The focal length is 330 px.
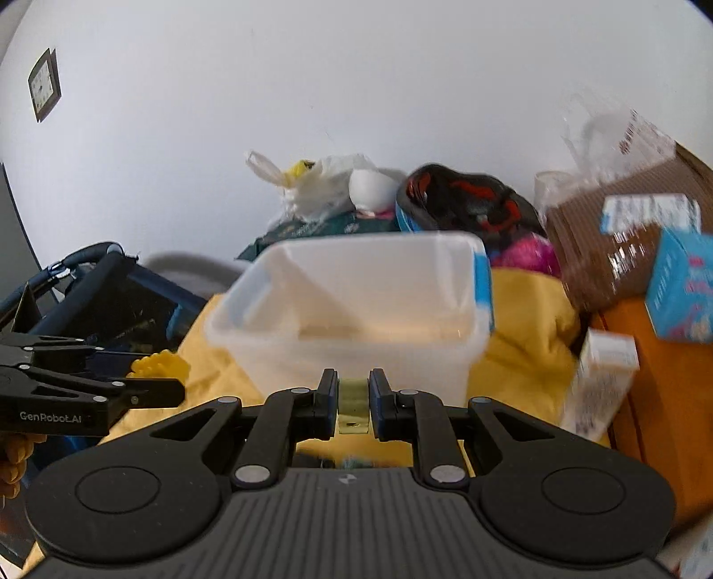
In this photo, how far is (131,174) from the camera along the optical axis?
809 millimetres

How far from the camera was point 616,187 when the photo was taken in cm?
34.2

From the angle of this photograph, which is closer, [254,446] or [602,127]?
[254,446]

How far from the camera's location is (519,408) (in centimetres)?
30.6

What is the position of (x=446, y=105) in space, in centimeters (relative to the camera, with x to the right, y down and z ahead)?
(16.7, -36.8, 52.3)

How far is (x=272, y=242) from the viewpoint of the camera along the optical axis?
1.977 feet

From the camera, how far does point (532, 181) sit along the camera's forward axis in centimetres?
54.8

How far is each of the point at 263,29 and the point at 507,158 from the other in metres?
0.573

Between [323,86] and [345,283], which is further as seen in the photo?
[323,86]

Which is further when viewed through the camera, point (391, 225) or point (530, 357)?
point (391, 225)

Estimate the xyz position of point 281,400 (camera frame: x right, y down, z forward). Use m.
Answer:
(-0.022, 0.028, 0.090)

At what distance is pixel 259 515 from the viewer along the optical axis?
0.045 m

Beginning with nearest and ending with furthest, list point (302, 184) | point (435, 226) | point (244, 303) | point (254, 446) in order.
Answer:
point (254, 446) < point (244, 303) < point (435, 226) < point (302, 184)

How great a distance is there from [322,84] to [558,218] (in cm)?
50.7

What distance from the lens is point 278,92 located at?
1.951 feet

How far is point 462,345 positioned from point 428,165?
45.0 centimetres

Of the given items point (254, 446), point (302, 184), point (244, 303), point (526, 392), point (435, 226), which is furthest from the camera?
point (302, 184)

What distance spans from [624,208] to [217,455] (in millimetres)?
471

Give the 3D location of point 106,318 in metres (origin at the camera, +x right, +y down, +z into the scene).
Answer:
(-0.765, 0.045, 0.801)

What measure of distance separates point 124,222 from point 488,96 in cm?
115.8

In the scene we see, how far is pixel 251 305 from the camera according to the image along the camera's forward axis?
0.373 metres

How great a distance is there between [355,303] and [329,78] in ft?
1.530

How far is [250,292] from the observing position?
14.60 inches
